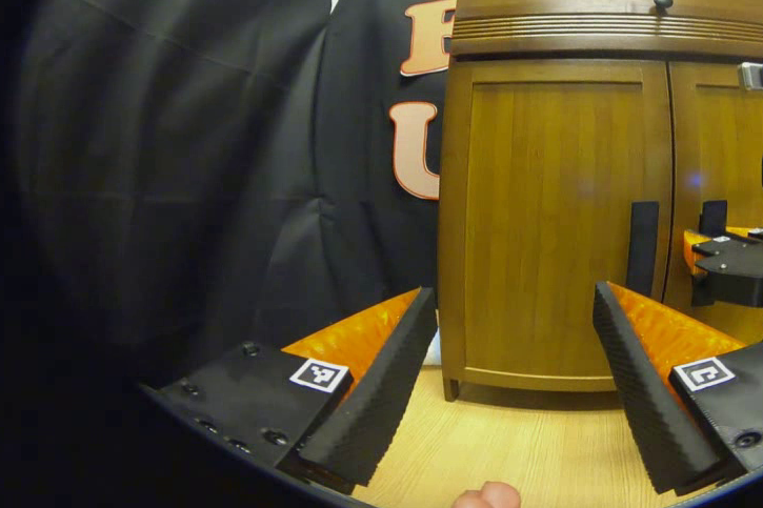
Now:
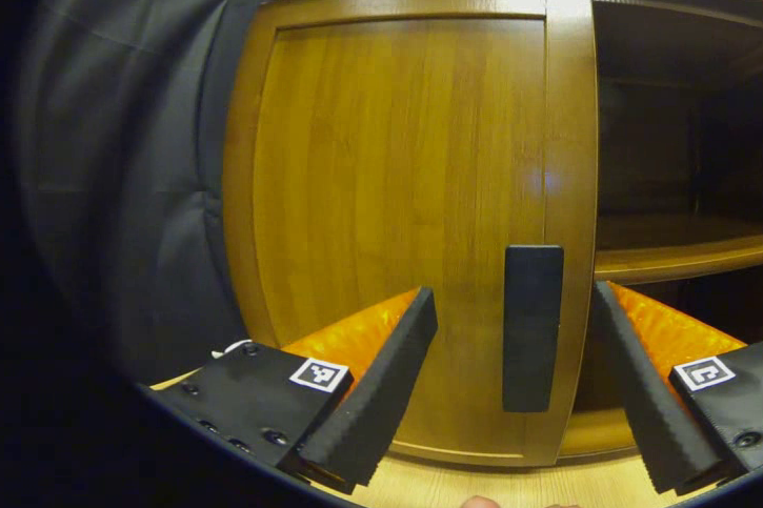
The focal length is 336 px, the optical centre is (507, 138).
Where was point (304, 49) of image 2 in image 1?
[497, 99]
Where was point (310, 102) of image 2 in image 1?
[507, 133]
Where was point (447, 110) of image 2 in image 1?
[593, 138]
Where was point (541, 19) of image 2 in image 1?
[638, 85]
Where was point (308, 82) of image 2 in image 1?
[504, 121]
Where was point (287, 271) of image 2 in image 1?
[486, 237]
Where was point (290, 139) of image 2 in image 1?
[494, 155]
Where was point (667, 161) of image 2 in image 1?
hidden
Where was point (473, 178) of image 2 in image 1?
[607, 173]
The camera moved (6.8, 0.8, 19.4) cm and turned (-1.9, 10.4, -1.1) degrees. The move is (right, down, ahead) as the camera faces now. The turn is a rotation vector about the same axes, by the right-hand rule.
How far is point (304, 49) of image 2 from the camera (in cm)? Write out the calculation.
Match in image 1: (497, 99)
Lens distortion: too large to triangulate
Depth ≈ 21.9 cm
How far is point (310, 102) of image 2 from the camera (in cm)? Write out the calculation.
Match in image 1: (507, 133)
Lens distortion: too large to triangulate
Depth ≈ 21.4 cm
